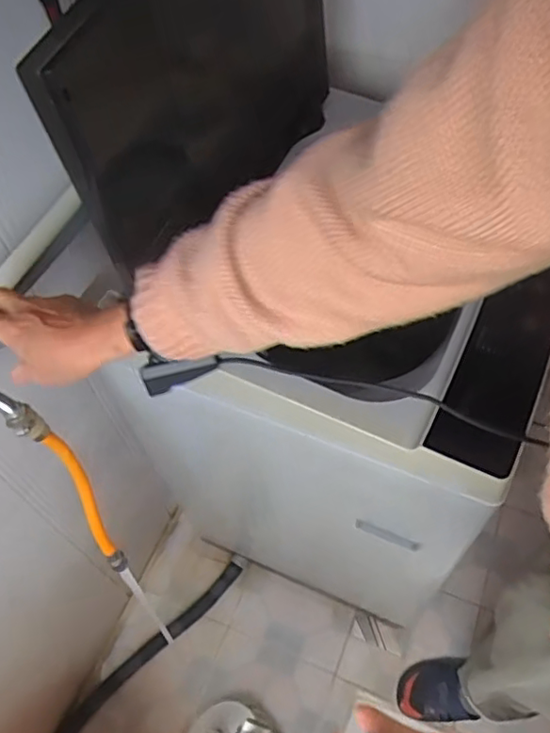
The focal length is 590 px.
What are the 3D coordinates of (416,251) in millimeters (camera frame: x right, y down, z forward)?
(83, -67, 344)

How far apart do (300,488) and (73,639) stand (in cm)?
56.4

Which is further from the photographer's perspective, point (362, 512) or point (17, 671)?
point (362, 512)

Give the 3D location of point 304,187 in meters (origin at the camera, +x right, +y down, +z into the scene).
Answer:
(0.019, -0.116, 0.381)

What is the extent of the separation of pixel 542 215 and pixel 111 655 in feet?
4.342

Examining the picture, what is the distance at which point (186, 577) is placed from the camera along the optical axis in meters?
1.407

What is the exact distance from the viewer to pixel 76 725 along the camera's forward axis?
1.210m

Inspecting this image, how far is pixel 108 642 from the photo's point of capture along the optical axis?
129.5 cm

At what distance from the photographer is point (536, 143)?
264 mm

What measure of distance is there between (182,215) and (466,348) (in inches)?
17.05

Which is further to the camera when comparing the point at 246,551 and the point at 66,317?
the point at 246,551

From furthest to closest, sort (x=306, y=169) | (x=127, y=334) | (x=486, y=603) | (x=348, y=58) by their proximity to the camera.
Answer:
(x=486, y=603) > (x=348, y=58) > (x=127, y=334) > (x=306, y=169)

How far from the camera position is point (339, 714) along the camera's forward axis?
1251 millimetres

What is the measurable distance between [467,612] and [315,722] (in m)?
0.407

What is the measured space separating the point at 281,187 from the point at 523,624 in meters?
0.567

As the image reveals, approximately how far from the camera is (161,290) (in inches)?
17.86

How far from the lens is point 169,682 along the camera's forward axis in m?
1.269

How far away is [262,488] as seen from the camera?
134.3 cm

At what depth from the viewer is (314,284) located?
41.2cm

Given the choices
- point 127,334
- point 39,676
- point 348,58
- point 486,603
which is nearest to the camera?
point 127,334

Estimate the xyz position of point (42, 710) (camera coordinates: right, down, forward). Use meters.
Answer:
(-0.464, 0.689, 1.177)

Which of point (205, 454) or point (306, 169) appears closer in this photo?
point (306, 169)

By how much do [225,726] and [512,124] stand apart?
4.092ft
